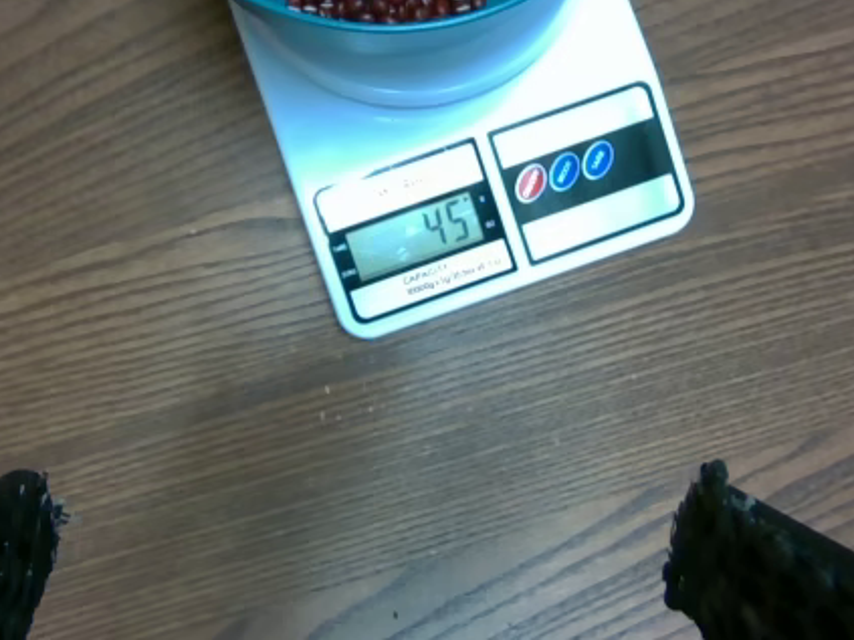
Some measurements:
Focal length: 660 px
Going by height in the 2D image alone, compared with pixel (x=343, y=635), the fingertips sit higher.
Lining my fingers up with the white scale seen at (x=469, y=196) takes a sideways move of 4 centimeters right.
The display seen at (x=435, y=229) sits 17 centimeters from the gripper's fingertips.
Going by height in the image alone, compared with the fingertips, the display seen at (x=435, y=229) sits higher.
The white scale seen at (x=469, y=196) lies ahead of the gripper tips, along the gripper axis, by 18 centimeters.
